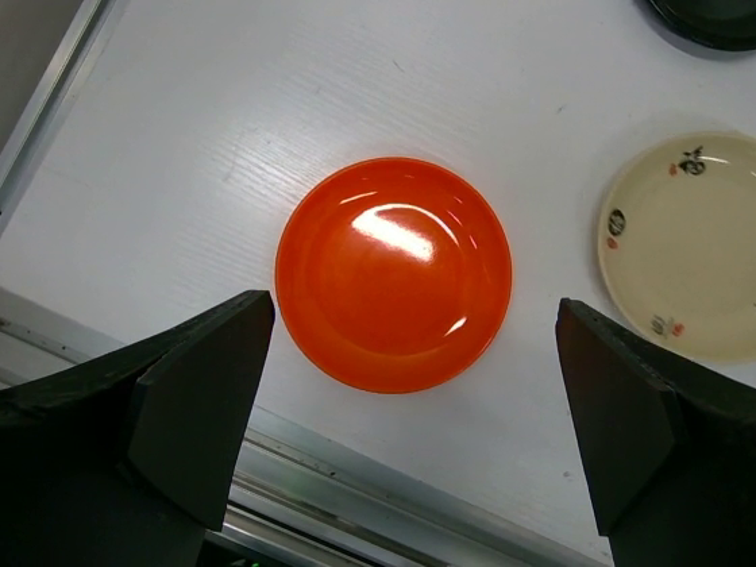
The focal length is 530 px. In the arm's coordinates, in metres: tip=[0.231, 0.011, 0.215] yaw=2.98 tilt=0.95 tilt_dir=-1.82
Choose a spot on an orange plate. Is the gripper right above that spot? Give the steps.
Orange plate: pixel (394, 255)
Going straight down, the gripper lands at: (387, 292)
Error right in the image ≈ 0.005 m
Error up in the image ≈ 0.024 m
Image right, in the arm's axes = (cos(yaw), sin(yaw)) = (cos(2.98), sin(2.98)) = (-0.987, 0.161)
Image up, in the arm's axes = (-sin(yaw), cos(yaw)) = (-0.161, -0.987)
Move = error right × image right + error up × image up = 0.005 × (-0.987, 0.161) + 0.024 × (-0.161, -0.987) = (-0.009, -0.023) m
Target = tip + move = (0.231, 0.011) + (-0.009, -0.023) = (0.222, -0.012) m
Length of the move = √((-0.009)² + (-0.023)²) = 0.025 m
Lined up (within 0.02 m)? 0.025 ≥ 0.02, so no
